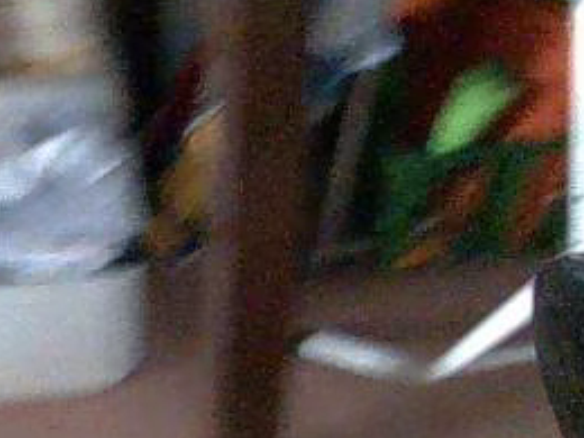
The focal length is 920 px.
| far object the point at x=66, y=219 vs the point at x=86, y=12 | point at x=86, y=12 |
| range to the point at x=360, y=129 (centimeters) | 106.8 |
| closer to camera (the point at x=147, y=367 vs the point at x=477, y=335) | point at x=477, y=335 |
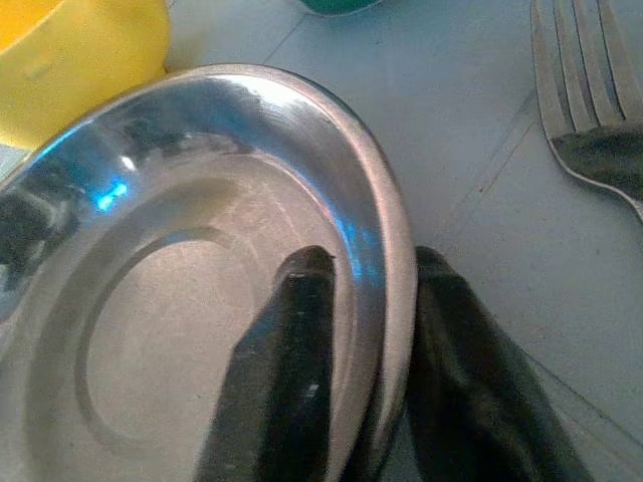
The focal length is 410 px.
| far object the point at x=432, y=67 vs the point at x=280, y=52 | point at x=280, y=52 |
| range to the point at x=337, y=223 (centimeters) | 11.8 |
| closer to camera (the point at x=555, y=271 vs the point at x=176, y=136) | point at x=555, y=271 |
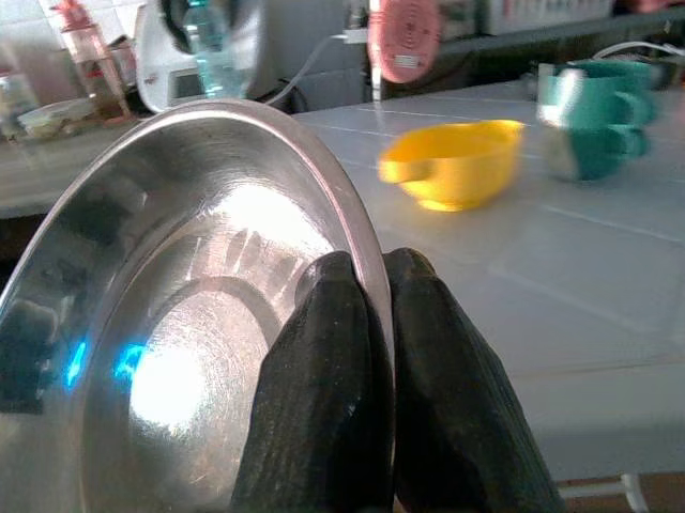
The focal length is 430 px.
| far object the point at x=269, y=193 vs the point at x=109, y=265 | point at x=109, y=265 |
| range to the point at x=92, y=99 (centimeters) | 105.2 |
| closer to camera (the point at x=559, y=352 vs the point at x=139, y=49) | point at x=559, y=352 |
